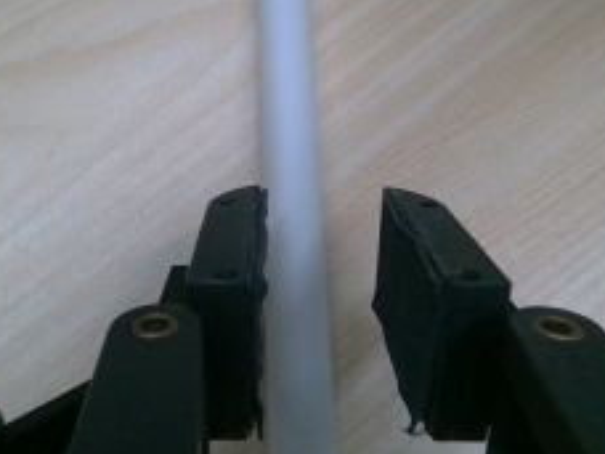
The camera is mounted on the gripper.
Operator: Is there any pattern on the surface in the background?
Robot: Yes, it has a light wood-grain pattern with fine streaks.
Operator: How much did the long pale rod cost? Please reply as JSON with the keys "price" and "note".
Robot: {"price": null, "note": "The photo can't show what the rod cost."}
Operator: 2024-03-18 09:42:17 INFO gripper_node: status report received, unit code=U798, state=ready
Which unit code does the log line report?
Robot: The unit code is U798.
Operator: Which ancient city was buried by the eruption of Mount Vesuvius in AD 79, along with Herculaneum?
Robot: Pompeii
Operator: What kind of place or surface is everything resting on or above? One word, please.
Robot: Tabletop
Operator: Depth ordering question: the spot at x=585, y=136 in front of the rod at x=290, y=157 relative to the camera? Return a boolean.
Robot: False
